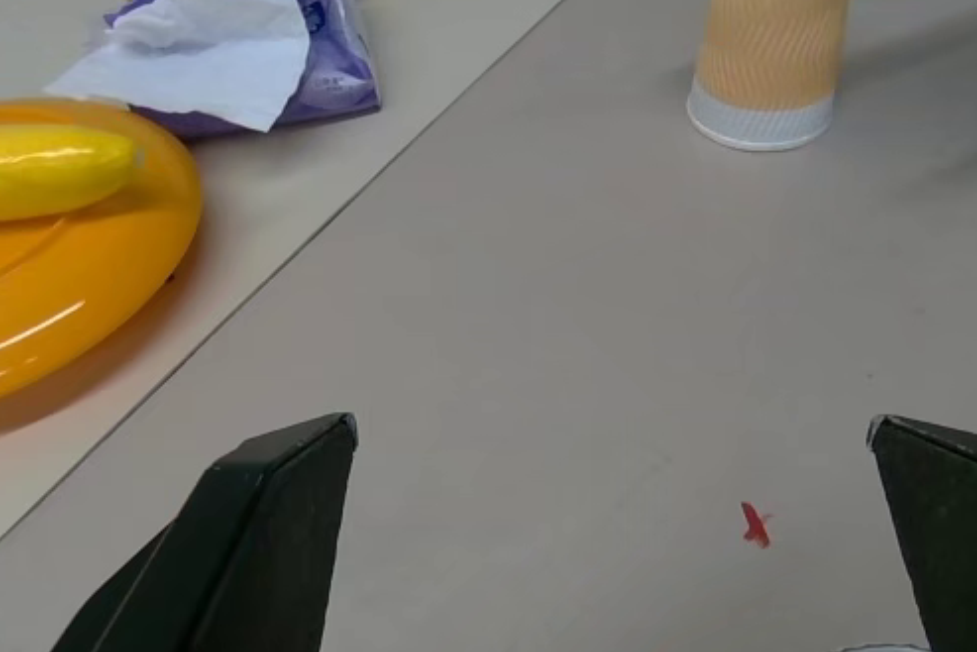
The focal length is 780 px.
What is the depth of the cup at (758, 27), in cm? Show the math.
True span: about 5.9 cm
Edges: (709, 19), (842, 41)
Span in pixels = sqrt((842 - 709)^2 + (41 - 19)^2) = 135 px
Distance from the camera = focal length * true span / span in pixels = 780 * 5.9 / 135 = 34.1 cm
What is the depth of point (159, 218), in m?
0.31
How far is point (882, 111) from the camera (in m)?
0.38
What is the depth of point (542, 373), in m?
0.28
